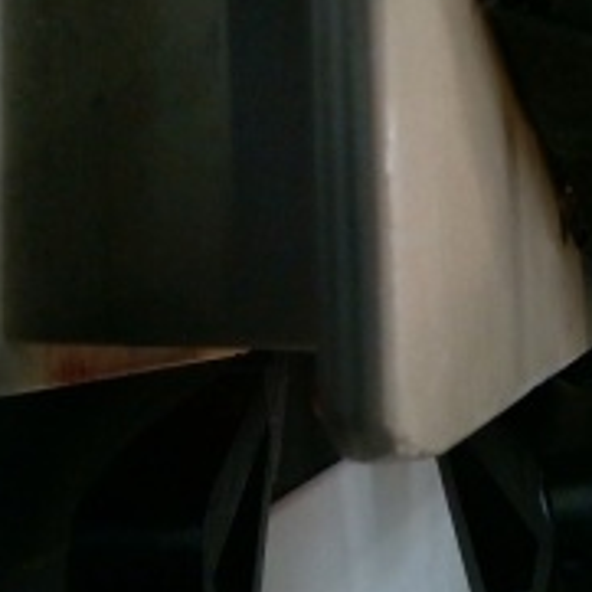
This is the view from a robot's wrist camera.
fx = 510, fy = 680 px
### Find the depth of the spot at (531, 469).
I'd estimate 2.9 inches.

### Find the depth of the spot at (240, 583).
I'd estimate 4.2 inches.

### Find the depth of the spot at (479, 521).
I'd estimate 4.3 inches.

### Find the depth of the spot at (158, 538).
I'd estimate 2.9 inches.

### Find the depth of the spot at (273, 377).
I'd estimate 4.7 inches.

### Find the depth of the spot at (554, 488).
I'd estimate 2.8 inches.

